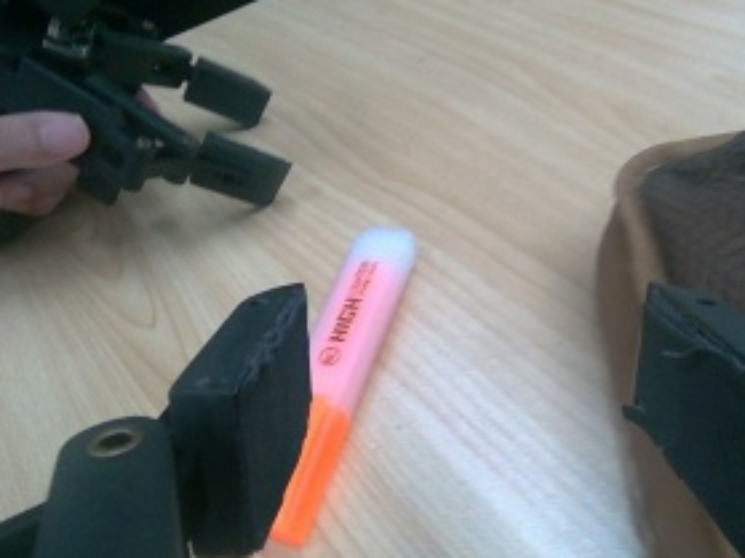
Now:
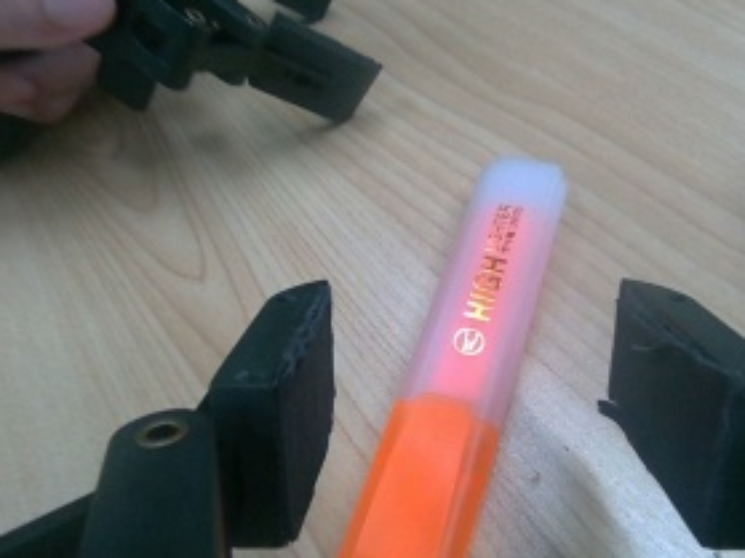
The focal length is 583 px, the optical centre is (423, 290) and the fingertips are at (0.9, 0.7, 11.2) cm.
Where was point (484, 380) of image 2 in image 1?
[338, 382]
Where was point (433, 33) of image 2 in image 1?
[340, 133]
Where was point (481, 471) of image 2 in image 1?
[334, 441]
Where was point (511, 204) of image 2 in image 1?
[370, 260]
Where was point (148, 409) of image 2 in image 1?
[104, 419]
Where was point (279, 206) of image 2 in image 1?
[213, 271]
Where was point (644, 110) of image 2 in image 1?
[487, 187]
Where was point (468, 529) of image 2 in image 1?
[322, 479]
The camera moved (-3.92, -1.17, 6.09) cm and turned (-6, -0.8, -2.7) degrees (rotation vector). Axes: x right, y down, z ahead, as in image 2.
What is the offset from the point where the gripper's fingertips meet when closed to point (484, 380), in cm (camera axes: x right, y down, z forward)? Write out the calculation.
Match in image 1: (338, 382)
Lens distortion: small
Corrected for the turn = (338, 382) rotated by (6, 0.8, 2.7) degrees = (344, 316)
Shift in x = 344 − 484 = -140 px
Pixels from centre = 344 − 423 = -79 px
Depth = (focal length × move right − pixels from centre × move ahead) / shift = (583 × (-3.92) − (-79) × 6.09) / (-140) = (-2285.36 − (-481.11)) / (-140) = -1804.25 / (-140) = 12.9 cm
Right of the camera = (x − centre x) × depth / focal length = (484 − 423) × 12.9 / 583 = 1.3 cm
Down from the camera = (y − centre y) × depth / focal length = (380 − 290) × 12.9 / 583 = 2.0 cm
From the fingertips = (right, down, depth) − fingertips = (1.3, 2.0, 12.9) − (0.9, 0.7, 11.2) = (0.4, 1.3, 1.7) cm
Between the fingers? maybe
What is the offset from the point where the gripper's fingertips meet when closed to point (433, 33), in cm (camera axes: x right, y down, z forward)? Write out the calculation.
Match in image 1: (340, 133)
Lens distortion: small
Corrected for the turn = (340, 133) rotated by (6, 0.8, 2.7) degrees = (355, 62)
Shift in x = 355 − 433 = -78 px
Pixels from centre = 355 − 423 = -68 px
Depth = (focal length × move right − pixels from centre × move ahead) / shift = (583 × (-3.92) − (-68) × 6.09) / (-78) = (-2285.36 − (-414.12)) / (-78) = -1871.24 / (-78) = 24.0 cm
Right of the camera = (x − centre x) × depth / focal length = (433 − 423) × 24.0 / 583 = 0.4 cm
Down from the camera = (y − centre y) × depth / focal length = (33 − 290) × 24.0 / 583 = -10.6 cm
From the fingertips = (right, down, depth) − fingertips = (0.4, -10.6, 24.0) − (0.9, 0.7, 11.2) = (-0.5, -11.3, 12.8) cm
Between the fingers? no
